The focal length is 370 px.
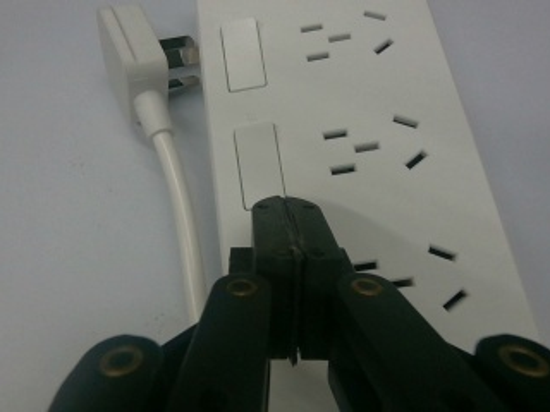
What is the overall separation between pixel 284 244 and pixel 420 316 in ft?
0.09

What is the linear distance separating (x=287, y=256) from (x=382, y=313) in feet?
0.07

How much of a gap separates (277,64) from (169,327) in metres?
0.10

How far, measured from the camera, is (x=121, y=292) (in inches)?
5.47

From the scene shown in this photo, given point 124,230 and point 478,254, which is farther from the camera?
point 124,230

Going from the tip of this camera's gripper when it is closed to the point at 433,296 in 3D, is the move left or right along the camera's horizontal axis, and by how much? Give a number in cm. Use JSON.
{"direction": "right", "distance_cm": 4.4}

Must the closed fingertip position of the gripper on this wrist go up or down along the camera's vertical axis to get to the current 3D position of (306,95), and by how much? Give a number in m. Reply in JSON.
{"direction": "up", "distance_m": 0.045}

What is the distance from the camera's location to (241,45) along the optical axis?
137mm

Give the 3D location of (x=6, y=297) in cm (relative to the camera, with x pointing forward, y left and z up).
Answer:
(14.1, 10.7, -3.7)

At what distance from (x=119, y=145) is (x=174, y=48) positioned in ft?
0.15

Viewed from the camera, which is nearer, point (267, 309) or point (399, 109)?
point (267, 309)

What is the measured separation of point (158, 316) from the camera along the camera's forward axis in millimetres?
136

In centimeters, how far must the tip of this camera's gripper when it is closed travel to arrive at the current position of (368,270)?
2.9

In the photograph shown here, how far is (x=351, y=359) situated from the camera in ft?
0.23

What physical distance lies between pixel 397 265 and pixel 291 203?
0.134 ft

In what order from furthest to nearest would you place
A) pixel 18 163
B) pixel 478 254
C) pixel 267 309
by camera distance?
pixel 18 163 > pixel 478 254 > pixel 267 309

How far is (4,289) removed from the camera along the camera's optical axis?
0.465 ft

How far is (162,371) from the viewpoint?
0.06 meters

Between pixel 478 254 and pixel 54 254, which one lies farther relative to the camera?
pixel 54 254

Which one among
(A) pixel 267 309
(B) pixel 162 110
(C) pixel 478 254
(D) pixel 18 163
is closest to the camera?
(A) pixel 267 309

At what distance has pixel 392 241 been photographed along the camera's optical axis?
11.5cm

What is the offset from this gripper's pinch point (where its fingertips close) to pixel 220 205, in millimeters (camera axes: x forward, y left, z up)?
(9, 19, 7)

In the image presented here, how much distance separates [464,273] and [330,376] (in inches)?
2.23

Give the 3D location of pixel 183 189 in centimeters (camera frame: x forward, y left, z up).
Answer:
(12.8, 3.2, 0.6)

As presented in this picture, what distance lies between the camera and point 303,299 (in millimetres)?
75

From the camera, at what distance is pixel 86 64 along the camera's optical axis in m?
0.17

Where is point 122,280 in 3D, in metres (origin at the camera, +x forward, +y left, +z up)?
(0.140, 0.059, -0.029)
